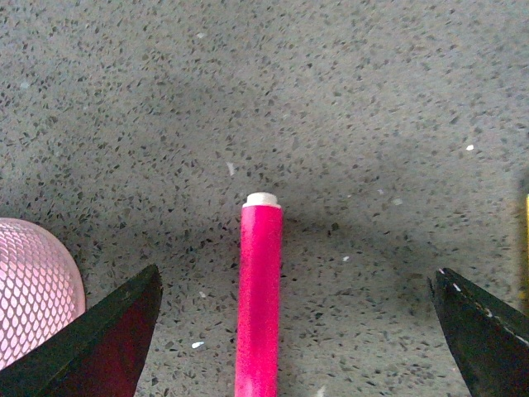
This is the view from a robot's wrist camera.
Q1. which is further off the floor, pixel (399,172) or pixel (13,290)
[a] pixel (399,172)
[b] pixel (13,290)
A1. b

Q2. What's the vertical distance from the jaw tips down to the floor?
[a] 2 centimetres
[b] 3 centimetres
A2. b

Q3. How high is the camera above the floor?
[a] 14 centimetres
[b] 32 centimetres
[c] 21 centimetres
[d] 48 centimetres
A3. a

